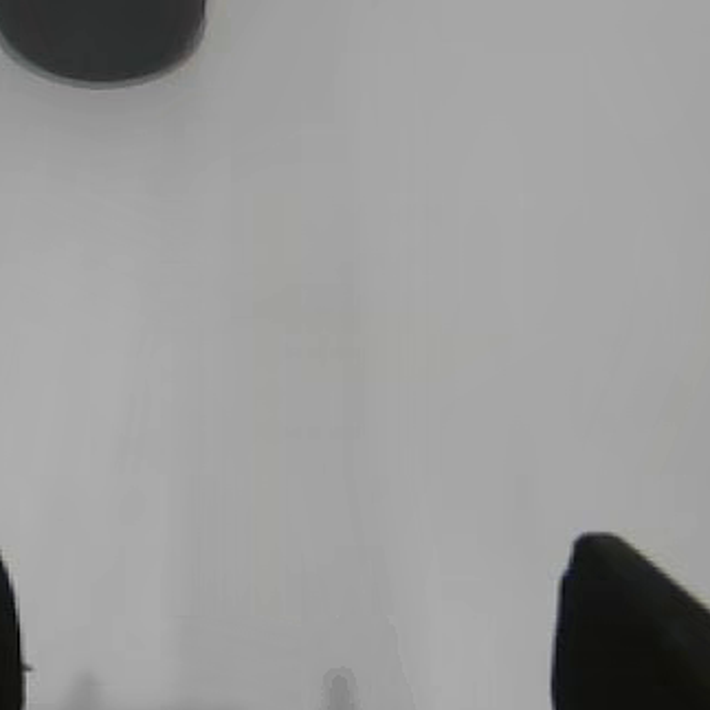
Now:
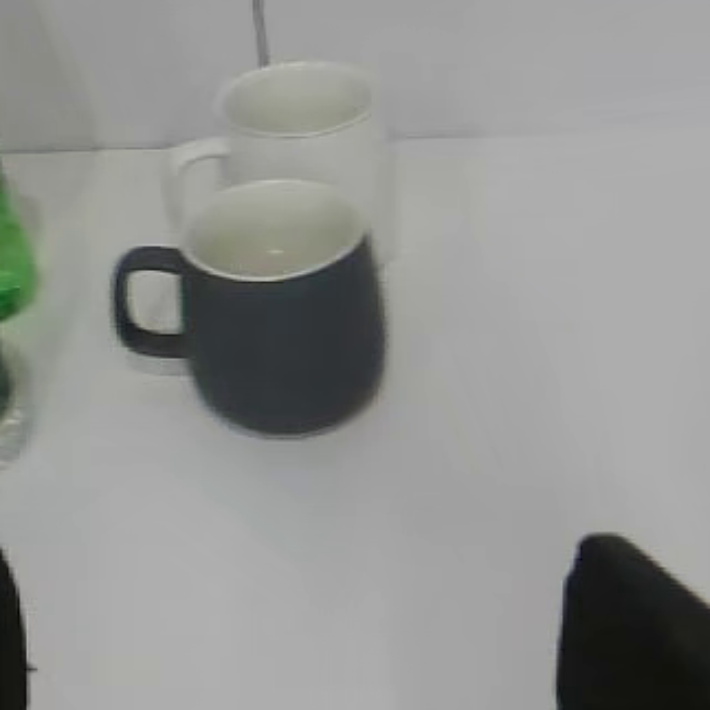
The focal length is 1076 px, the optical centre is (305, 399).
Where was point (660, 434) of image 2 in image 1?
[478, 110]
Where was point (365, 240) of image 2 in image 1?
out of view
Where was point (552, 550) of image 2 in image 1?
[361, 211]
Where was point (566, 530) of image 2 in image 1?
[376, 194]
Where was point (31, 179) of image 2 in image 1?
out of view
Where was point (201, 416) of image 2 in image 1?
out of view
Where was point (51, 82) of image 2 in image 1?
out of view
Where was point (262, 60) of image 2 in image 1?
out of view
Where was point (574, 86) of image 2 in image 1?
out of view
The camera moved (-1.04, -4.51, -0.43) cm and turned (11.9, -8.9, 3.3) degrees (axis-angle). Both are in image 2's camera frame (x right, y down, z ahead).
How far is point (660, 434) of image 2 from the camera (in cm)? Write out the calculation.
Same point in image 1: (478, 110)
Lens distortion: small
Corrected for the turn = (478, 110) rotated by (-11.9, 8.9, -3.3) degrees = (636, 320)
Parallax in y = 320 - 434 = -114 px
Pixels from centre = 320 - 399 = -79 px
Depth = (focal length * move down - pixels from centre * move ahead) / parallax = (1076 * (-4.51) - (-79) * (-0.43)) / (-114) = (-4852.76 - 33.97) / (-114) = -4886.73 / (-114) = 42.9 cm
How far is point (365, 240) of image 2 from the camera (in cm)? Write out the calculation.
Same point in image 1: out of view, so can't triangulate
Depth ≈ 43.2 cm
